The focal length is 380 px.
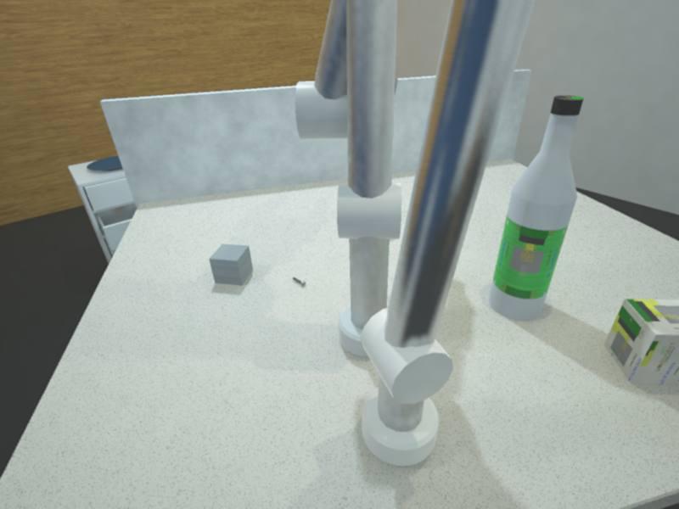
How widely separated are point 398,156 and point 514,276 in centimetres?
64.2

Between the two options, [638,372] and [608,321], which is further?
[608,321]

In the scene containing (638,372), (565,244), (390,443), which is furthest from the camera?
(565,244)

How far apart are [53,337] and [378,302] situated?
174.5 cm

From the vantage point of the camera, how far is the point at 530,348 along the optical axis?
51.5 cm

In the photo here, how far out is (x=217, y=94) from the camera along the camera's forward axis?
0.90 meters

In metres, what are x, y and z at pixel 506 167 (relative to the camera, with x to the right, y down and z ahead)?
(0.487, -0.254, 1.116)

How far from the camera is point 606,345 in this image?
0.51m

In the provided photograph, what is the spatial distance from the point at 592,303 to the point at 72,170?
6.373 feet

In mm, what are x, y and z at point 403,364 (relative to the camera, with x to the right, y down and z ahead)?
(52, 90, 312)

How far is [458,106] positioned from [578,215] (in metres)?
0.76

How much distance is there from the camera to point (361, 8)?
13.73 inches

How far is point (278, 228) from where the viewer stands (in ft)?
2.75

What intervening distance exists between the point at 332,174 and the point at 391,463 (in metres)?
0.81

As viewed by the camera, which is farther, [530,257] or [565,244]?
[565,244]

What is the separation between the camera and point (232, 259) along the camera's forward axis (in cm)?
63.9

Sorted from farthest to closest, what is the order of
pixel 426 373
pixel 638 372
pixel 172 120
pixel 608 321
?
pixel 172 120, pixel 608 321, pixel 638 372, pixel 426 373

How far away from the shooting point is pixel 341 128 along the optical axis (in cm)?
42.8

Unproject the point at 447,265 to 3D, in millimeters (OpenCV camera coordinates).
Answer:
(81, 8, 285)

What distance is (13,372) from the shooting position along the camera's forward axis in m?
1.48

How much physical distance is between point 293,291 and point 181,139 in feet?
1.78

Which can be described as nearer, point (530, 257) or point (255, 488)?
point (255, 488)

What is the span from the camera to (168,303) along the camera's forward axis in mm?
626
